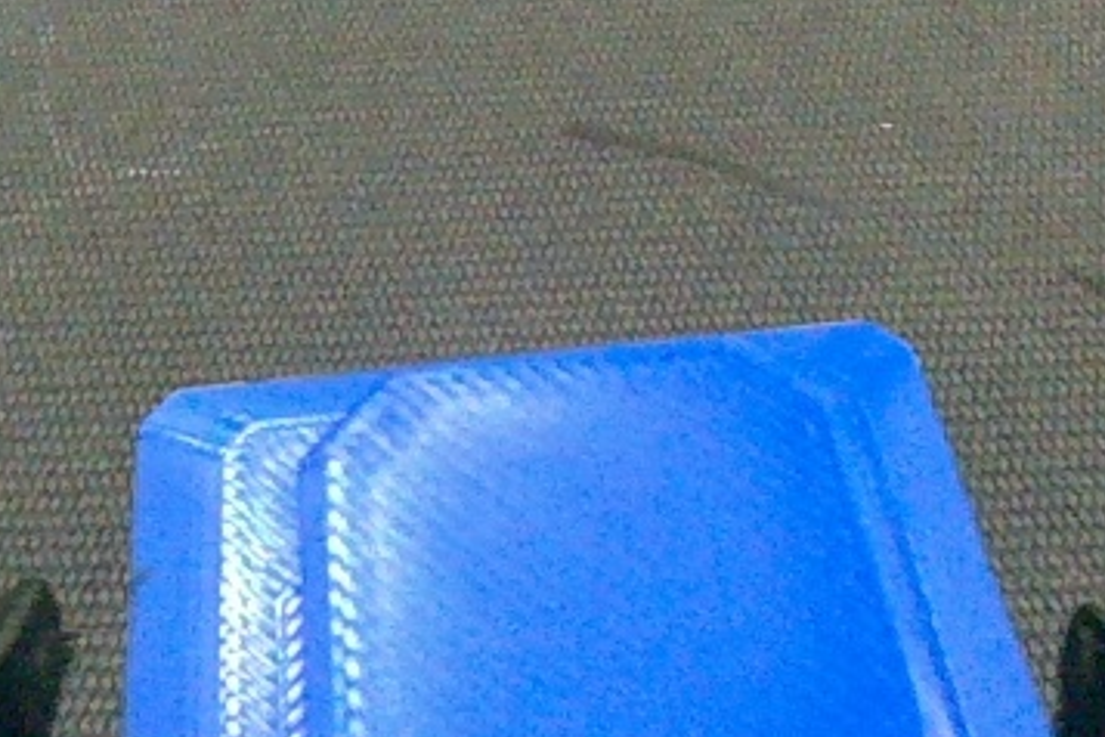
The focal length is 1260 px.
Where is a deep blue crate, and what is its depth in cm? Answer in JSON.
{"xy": [583, 710], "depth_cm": 6.5}
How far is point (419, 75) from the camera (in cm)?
19.1
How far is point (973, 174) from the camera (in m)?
0.176
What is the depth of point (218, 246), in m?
0.172
